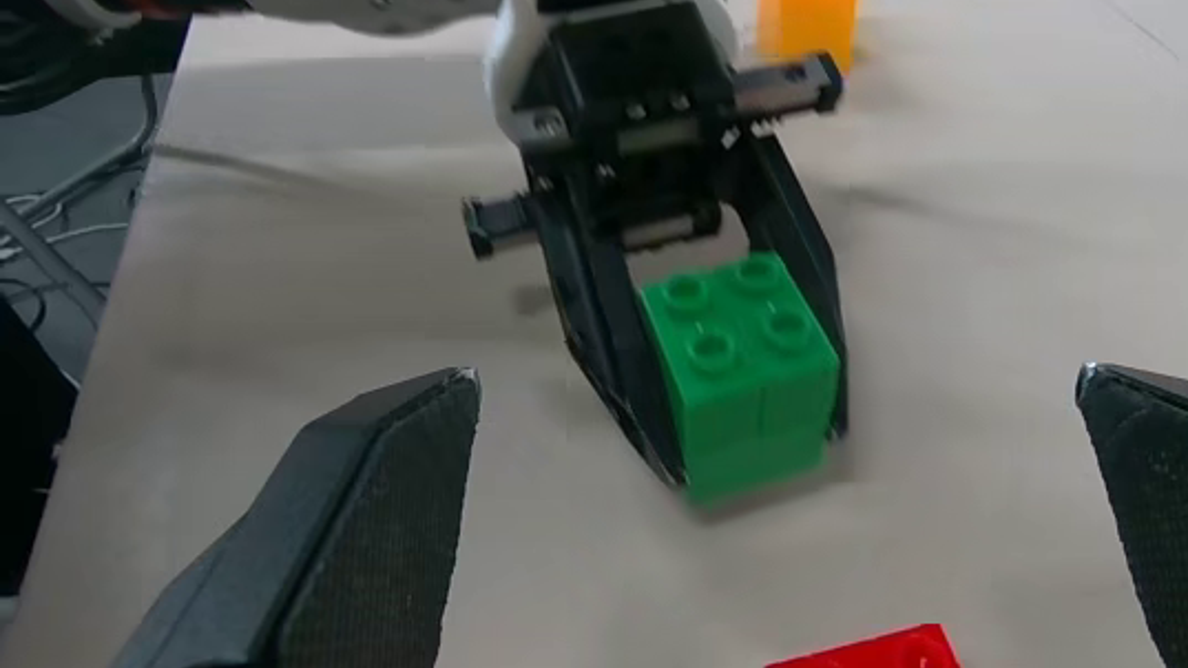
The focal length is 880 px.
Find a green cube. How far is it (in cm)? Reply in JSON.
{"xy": [748, 361], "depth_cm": 16.4}
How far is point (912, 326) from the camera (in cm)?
23.1
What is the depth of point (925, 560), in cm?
18.2
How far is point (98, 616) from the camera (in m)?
0.177
